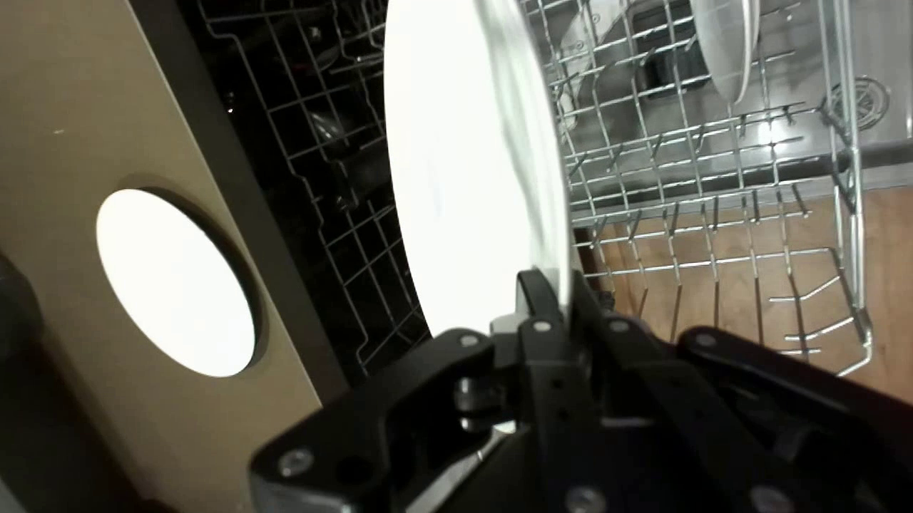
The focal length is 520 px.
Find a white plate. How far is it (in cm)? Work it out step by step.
Pixel: (172, 280)
Edge pixels: (105, 199), (243, 368)
Apparent size = sqrt((243 - 105)**2 + (368 - 199)**2) = 218 px
True size ~ 19.9 cm
Distance = focal length * true size / apparent size = 520 * 19.9 / 218 = 47.5 cm
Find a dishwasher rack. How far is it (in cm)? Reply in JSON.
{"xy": [309, 43], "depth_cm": 66.4}
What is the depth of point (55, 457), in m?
0.84
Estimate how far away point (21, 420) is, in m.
0.81
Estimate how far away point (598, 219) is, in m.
0.64
